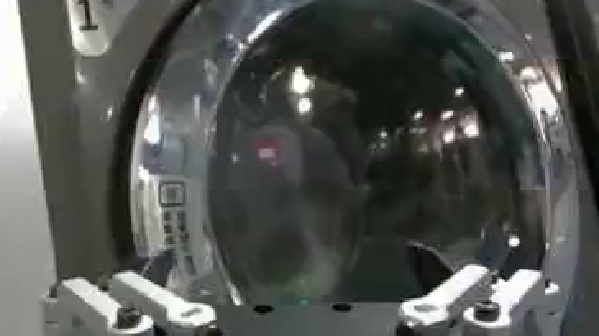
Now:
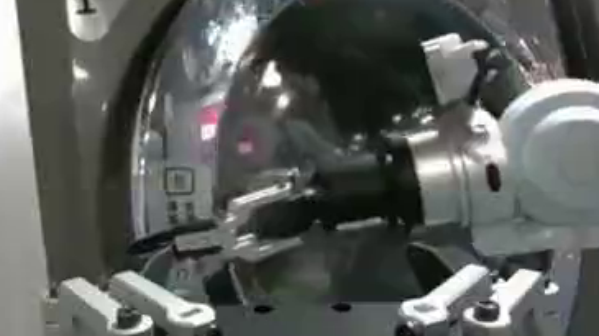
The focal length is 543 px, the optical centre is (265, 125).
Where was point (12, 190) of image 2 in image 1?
[19, 198]
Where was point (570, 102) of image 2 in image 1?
moved
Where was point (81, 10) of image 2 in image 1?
[83, 26]
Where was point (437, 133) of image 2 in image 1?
moved
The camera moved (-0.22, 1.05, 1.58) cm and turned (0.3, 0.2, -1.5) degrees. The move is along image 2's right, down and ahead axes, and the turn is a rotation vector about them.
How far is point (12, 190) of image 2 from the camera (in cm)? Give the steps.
In image 1: (19, 198)
Lens distortion: small
Without the rotation = (19, 198) rotated by (-0.3, -0.2, 1.5) degrees = (15, 195)
Disparity in y = 195 − 190 = 5 px, too small to triangulate
Depth ≈ 128.5 cm
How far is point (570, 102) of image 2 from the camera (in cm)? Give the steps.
In image 1: it moved, so can't triangulate
Depth ≈ 32.5 cm
